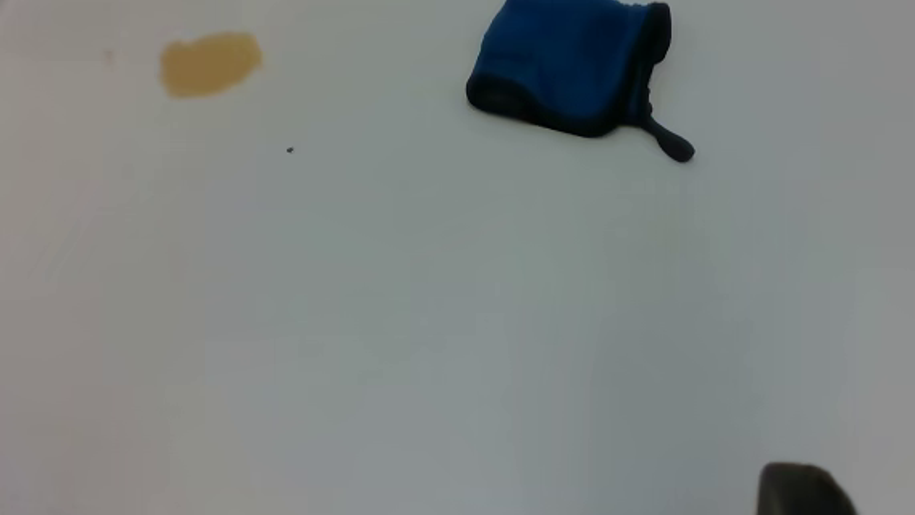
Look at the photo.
- the stain width (real): 6.5 centimeters.
- Euclidean the stain at (212, 64)–the rag at (569, 77): 23.2 centimeters.
